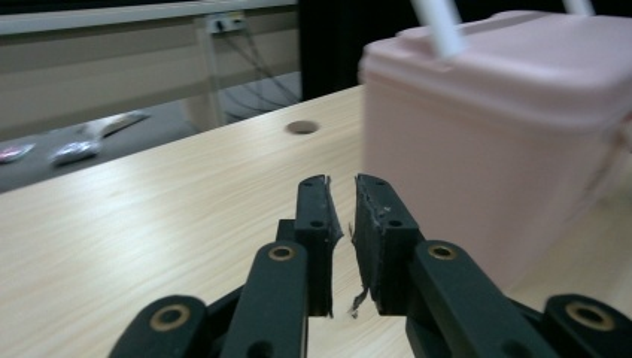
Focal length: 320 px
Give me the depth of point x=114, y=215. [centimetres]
30.8 cm
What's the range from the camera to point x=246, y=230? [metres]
0.290 m
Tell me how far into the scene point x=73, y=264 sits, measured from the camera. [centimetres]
25.6 cm
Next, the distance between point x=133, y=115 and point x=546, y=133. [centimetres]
237.7 cm
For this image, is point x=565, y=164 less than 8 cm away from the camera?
no
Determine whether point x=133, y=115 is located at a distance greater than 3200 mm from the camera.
no
